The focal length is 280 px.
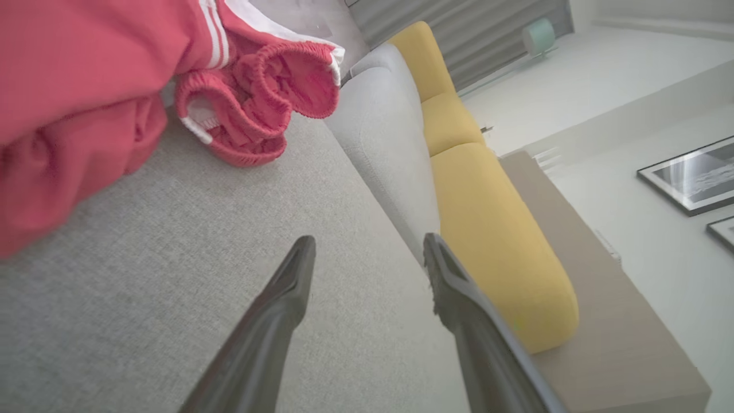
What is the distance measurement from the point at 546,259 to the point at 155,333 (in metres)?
0.985

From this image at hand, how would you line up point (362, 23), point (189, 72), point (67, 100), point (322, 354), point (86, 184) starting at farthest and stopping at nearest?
point (362, 23), point (322, 354), point (189, 72), point (86, 184), point (67, 100)

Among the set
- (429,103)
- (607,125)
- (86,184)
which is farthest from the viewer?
(429,103)

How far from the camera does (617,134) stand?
1727 millimetres

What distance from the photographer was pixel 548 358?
887 millimetres

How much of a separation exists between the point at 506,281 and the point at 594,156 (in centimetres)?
158.6

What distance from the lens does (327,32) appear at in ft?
6.361

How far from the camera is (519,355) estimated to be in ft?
0.195

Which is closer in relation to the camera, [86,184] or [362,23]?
[86,184]

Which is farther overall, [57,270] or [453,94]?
[453,94]

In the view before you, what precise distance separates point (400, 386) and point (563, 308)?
72.6cm

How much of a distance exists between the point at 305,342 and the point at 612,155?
7.452ft

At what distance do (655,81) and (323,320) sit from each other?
8.228 feet

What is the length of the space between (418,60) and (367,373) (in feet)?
9.323

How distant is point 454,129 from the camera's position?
5.916 ft

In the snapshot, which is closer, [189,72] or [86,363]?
[86,363]

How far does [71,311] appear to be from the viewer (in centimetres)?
10.7

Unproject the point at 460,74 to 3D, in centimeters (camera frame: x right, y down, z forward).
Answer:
(114.4, -176.3, 338.7)

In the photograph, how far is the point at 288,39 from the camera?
20.9 centimetres

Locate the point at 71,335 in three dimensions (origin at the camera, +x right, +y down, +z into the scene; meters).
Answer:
(-0.118, 0.047, 0.105)

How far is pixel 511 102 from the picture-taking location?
97.19 inches

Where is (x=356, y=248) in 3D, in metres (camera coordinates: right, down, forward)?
(-0.011, 0.033, 0.318)

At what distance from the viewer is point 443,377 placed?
405 mm
